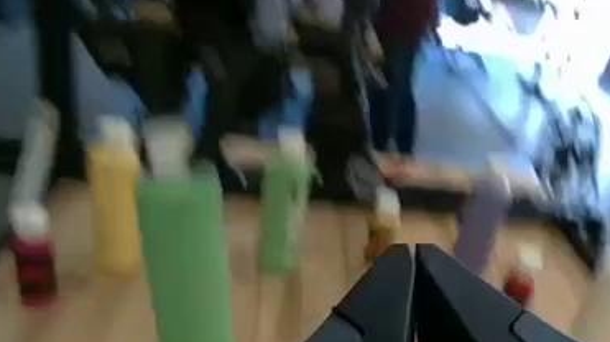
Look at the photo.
Tell me the width of the white cap at 166,132 in the real world. Write numbers in words.
Twenty-four millimetres.
Which lies at a shorter distance from the camera: the green bottle at 181,194 or the yellow paint bottle at 115,168?
The green bottle.
Depth to the white cap at 166,132, please. Write numbers in words.
Three hundred twelve millimetres.
how far apart the green bottle at 181,194 and the yellow paint bottle at 115,168
Write numbers in words.
Two hundred fifty-eight millimetres.
